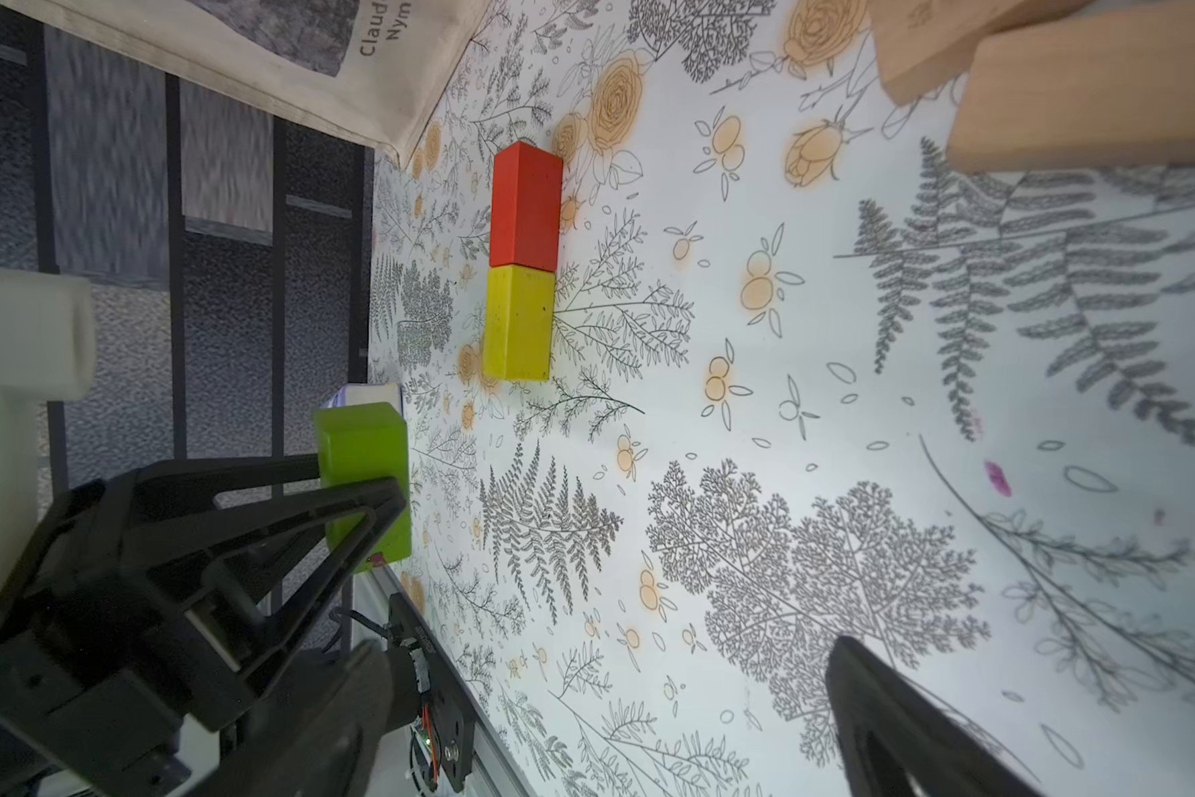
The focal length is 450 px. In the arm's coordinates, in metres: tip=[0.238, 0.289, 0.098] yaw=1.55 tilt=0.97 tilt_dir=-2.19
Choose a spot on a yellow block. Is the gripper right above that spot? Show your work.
Yellow block: pixel (521, 289)
Going straight down, the gripper lands at: (807, 571)
Error right in the image ≈ -0.147 m
Error up in the image ≈ 0.114 m
Image right, in the arm's axes = (cos(yaw), sin(yaw)) = (cos(1.55), sin(1.55)) = (0.021, 1.000)
Image up, in the arm's axes = (-sin(yaw), cos(yaw)) = (-1.000, 0.021)
Move = error right × image right + error up × image up = -0.147 × (0.021, 1.000) + 0.114 × (-1.000, 0.021) = (-0.117, -0.145) m
Goal = tip + move = (0.238, 0.289) + (-0.117, -0.145) = (0.121, 0.144) m
Distance to move = √((-0.117)² + (-0.145)²) = 0.186 m
Lined up (within 0.02 m)? 0.186 ≥ 0.02, so no
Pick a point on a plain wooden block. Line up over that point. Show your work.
Plain wooden block: pixel (1115, 88)
Going straight down, the gripper lands at: (807, 571)
Error right in the image ≈ 0.071 m
Error up in the image ≈ 0.110 m
Image right, in the arm's axes = (cos(yaw), sin(yaw)) = (cos(1.55), sin(1.55)) = (0.021, 1.000)
Image up, in the arm's axes = (-sin(yaw), cos(yaw)) = (-1.000, 0.021)
Move = error right × image right + error up × image up = 0.071 × (0.021, 1.000) + 0.110 × (-1.000, 0.021) = (-0.109, 0.073) m
Goal = tip + move = (0.238, 0.289) + (-0.109, 0.073) = (0.129, 0.362) m
Distance to move = √((-0.109)² + 0.073²) = 0.131 m
Lined up already (within 0.02 m)? 0.131 ≥ 0.02, so no
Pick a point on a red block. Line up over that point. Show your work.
Red block: pixel (525, 169)
Going straight down, the gripper lands at: (807, 571)
Error right in the image ≈ -0.138 m
Error up in the image ≈ 0.172 m
Image right, in the arm's axes = (cos(yaw), sin(yaw)) = (cos(1.55), sin(1.55)) = (0.021, 1.000)
Image up, in the arm's axes = (-sin(yaw), cos(yaw)) = (-1.000, 0.021)
Move = error right × image right + error up × image up = -0.138 × (0.021, 1.000) + 0.172 × (-1.000, 0.021) = (-0.175, -0.134) m
Goal = tip + move = (0.238, 0.289) + (-0.175, -0.134) = (0.063, 0.155) m
Distance to move = √((-0.175)² + (-0.134)²) = 0.220 m
Lined up already (within 0.02 m)? 0.220 ≥ 0.02, so no
